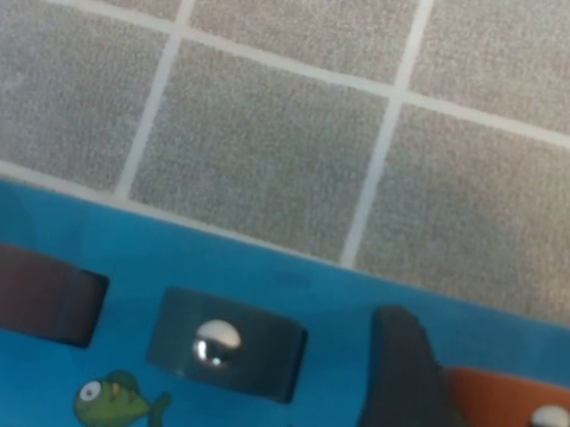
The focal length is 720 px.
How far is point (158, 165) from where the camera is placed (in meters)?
0.15

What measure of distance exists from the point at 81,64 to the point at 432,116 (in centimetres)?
7.7

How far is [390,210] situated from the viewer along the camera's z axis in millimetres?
150

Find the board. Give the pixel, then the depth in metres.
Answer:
(246, 271), 0.141 metres

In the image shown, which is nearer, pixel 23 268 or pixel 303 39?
pixel 23 268

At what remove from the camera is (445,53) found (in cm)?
15.7

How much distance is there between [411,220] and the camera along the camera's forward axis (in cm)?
14.9

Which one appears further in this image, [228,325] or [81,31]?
[81,31]

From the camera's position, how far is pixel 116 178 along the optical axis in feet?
0.49

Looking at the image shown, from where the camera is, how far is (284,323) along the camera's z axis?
4.23 inches

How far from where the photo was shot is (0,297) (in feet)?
0.34

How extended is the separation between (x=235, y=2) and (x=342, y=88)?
0.101ft

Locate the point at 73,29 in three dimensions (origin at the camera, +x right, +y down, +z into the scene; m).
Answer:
(-0.047, -0.041, 0.157)

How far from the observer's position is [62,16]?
0.16 m

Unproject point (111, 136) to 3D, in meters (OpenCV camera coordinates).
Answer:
(-0.037, -0.016, 0.152)

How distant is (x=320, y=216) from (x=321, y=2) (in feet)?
0.16

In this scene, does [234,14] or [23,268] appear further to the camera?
[234,14]

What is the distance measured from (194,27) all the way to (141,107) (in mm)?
21
